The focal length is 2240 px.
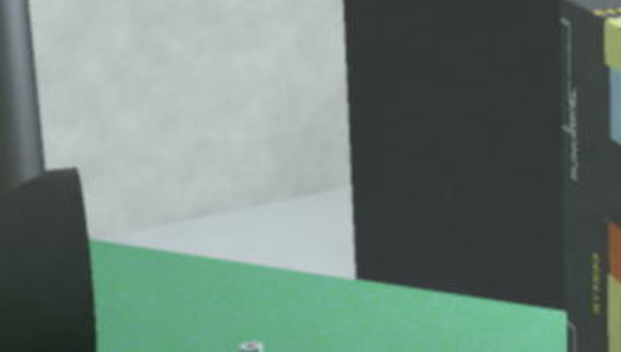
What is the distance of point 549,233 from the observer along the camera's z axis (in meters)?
1.543

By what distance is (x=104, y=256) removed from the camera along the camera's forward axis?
1.256 meters

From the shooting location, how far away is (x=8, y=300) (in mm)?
770

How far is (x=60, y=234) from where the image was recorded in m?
0.775
